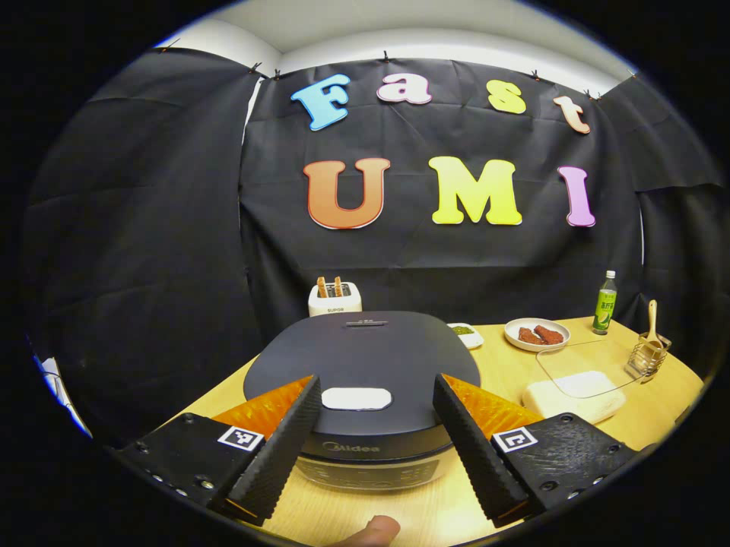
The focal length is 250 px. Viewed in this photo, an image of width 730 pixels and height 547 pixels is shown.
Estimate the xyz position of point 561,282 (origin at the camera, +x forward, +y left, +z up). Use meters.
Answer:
(0.702, -0.744, -0.038)

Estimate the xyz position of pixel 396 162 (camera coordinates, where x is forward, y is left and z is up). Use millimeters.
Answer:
(779, -104, 449)

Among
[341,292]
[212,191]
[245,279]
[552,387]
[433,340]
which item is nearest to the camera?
[433,340]

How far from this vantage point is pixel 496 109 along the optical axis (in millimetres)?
637

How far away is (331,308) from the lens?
0.521 m

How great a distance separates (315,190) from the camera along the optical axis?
82.1cm

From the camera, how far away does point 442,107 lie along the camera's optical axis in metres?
0.696

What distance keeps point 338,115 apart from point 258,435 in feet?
3.459

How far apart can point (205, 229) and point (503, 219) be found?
1054 mm

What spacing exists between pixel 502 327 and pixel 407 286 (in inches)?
13.95

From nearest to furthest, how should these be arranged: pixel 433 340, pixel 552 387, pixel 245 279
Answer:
pixel 433 340 → pixel 552 387 → pixel 245 279

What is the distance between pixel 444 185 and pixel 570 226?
52.1cm

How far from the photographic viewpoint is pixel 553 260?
69.9 centimetres

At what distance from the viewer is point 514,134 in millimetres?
648

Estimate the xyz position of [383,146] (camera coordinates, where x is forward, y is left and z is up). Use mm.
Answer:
(775, -57, 529)

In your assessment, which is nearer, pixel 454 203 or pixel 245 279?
pixel 454 203

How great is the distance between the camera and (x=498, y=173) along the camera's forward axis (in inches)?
27.94

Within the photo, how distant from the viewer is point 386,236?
807 mm

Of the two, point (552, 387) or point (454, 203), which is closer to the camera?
point (552, 387)

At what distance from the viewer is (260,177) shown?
0.827m

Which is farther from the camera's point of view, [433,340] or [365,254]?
[365,254]

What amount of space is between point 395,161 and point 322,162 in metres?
0.266

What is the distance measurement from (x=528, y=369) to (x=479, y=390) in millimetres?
433
